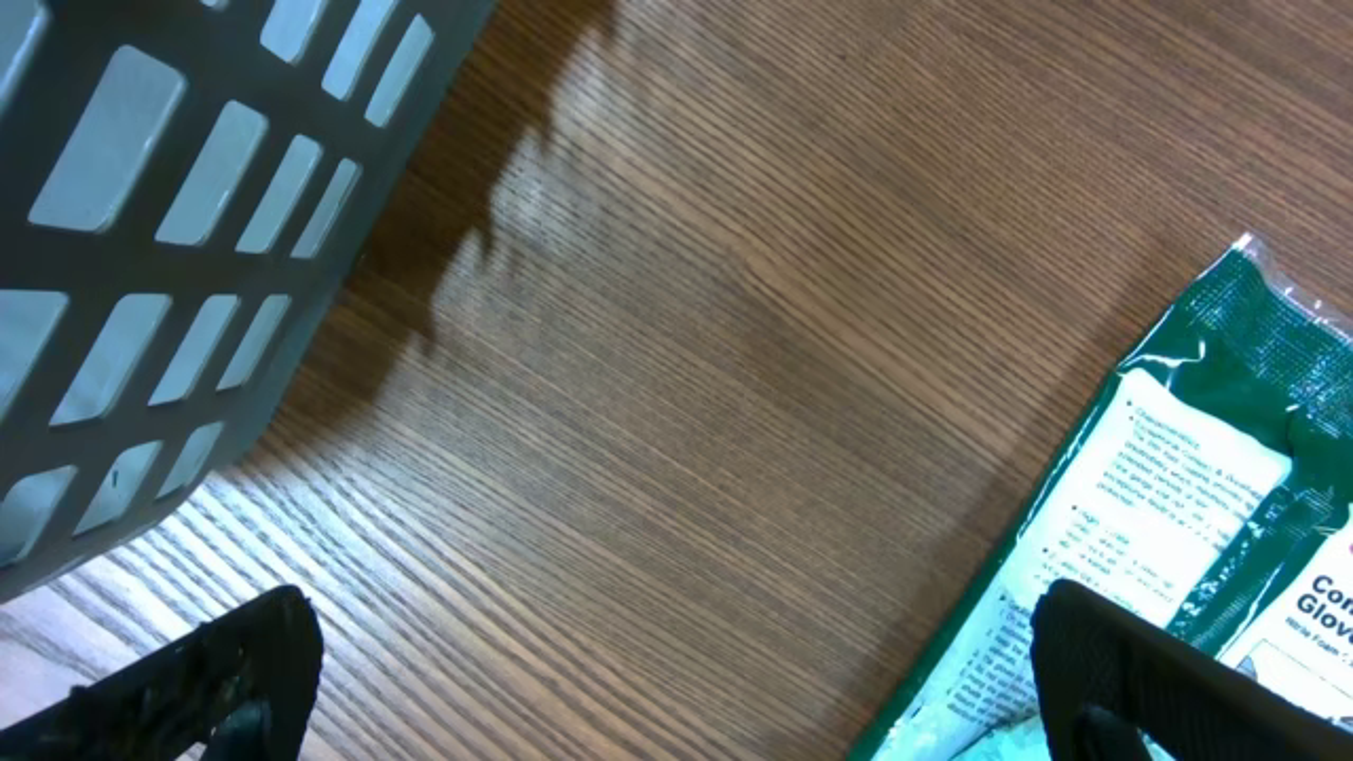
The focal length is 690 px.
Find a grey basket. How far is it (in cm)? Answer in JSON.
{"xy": [214, 119], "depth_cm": 12.4}
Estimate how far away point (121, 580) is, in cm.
22.0
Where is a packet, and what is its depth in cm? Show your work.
Pixel: (1187, 508)
Edge pixels: (1036, 487), (1292, 661)
Apparent span = sqrt((1292 - 1036)^2 + (661 - 487)^2) = 310 px
Physical span: about 8.7 cm
Distance = focal length * physical span / apparent span = 690 * 8.7 / 310 = 19.4 cm
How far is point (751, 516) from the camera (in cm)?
21.2
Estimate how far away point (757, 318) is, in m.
0.208
